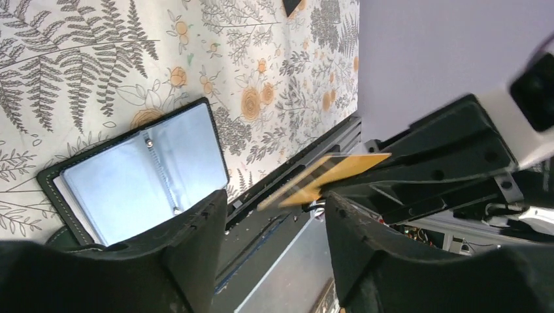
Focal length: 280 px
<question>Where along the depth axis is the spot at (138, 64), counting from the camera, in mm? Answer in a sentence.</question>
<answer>The spot at (138, 64) lies at roughly 222 millimetres from the camera.</answer>
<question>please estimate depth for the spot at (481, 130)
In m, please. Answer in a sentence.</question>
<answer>Along the camera's viewing axis, the spot at (481, 130) is 0.182 metres out.</answer>
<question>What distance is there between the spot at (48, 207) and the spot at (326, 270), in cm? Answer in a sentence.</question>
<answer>In the real scene, the spot at (48, 207) and the spot at (326, 270) are separated by 64.4 centimetres, point to point.</answer>
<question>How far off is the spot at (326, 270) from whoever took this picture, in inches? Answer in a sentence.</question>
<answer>The spot at (326, 270) sits 27.9 inches from the camera.</answer>
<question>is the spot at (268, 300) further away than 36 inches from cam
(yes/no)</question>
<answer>no</answer>
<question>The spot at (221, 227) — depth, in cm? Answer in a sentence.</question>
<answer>The spot at (221, 227) is at a depth of 13.3 centimetres.</answer>
